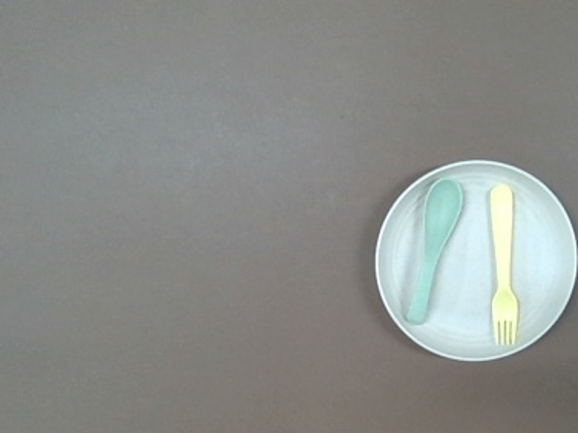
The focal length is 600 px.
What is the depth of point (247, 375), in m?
0.632
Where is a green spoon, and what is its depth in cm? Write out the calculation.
Location: (443, 201)
Opposite edges: (406, 319), (451, 179)
Apparent span = sqrt((451 - 406)^2 + (319 - 179)^2) = 147 px
Real span: about 14.8 cm
Distance from the camera = focal length * real span / apparent span = 600 * 14.8 / 147 = 60.4 cm
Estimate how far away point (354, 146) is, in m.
0.598
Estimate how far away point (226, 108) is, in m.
0.594
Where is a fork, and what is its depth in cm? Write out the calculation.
Location: (502, 197)
Opposite edges: (502, 184), (505, 344)
Apparent span = sqrt((505 - 502)^2 + (344 - 184)^2) = 160 px
Real span: about 16.2 cm
Distance from the camera = focal length * real span / apparent span = 600 * 16.2 / 160 = 60.8 cm
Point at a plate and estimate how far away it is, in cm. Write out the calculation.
Location: (457, 329)
Opposite edges: (376, 260), (577, 260)
Apparent span = 577 - 376 = 201 px
Real span: about 20.2 cm
Distance from the camera = focal length * real span / apparent span = 600 * 20.2 / 201 = 60.3 cm
